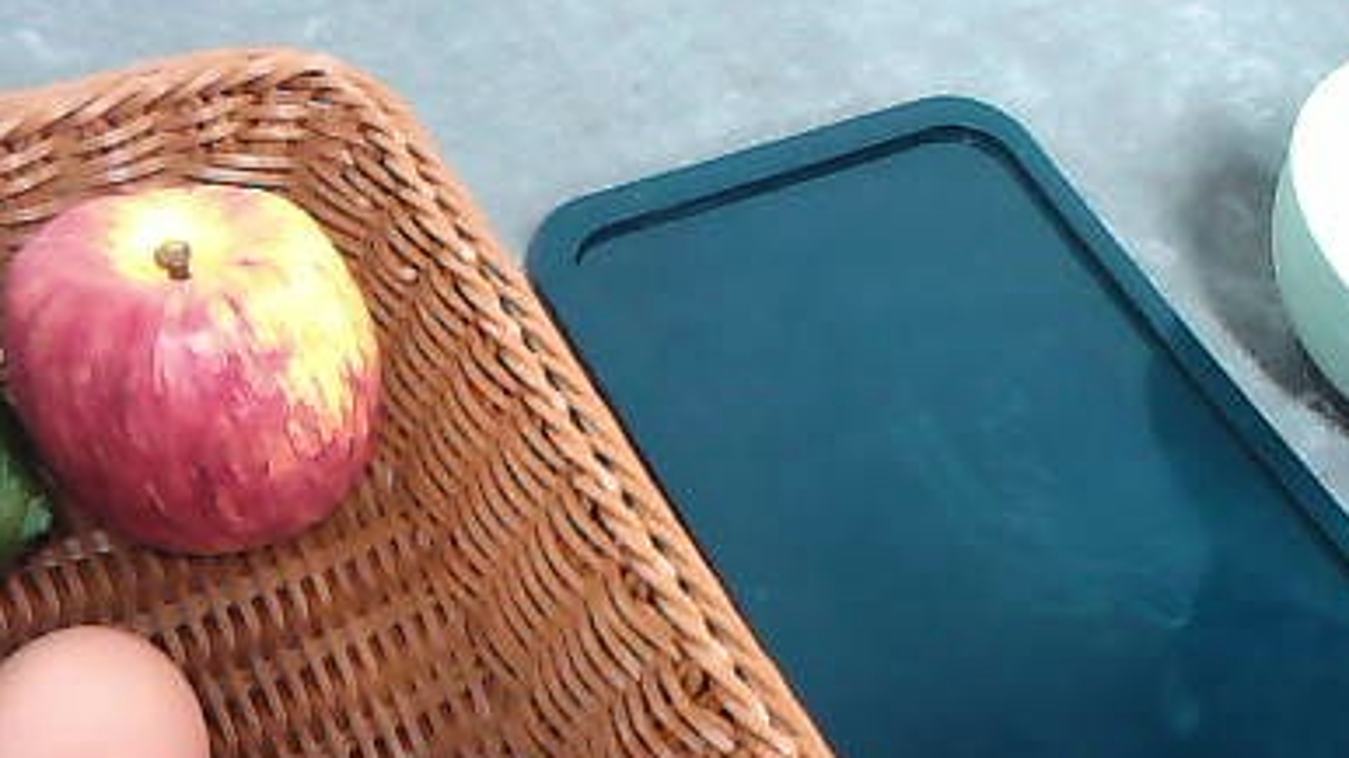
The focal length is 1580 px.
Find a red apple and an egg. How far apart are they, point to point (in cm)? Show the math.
Red apple: pixel (186, 323), depth ≈ 30.5 cm
Egg: pixel (85, 756), depth ≈ 28.6 cm
Gap across the image ≈ 8.0 cm
Depth gap = 30.5 − 28.6 = 1.9 cm
Straight-line distance = √(gap across the image² + depth gap²) = √(8.0² + 1.9²) = 8.2 cm
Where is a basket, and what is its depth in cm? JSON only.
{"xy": [505, 616], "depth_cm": 34.9}
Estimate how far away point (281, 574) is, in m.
0.356
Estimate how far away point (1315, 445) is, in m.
0.452
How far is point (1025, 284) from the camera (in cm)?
46.0
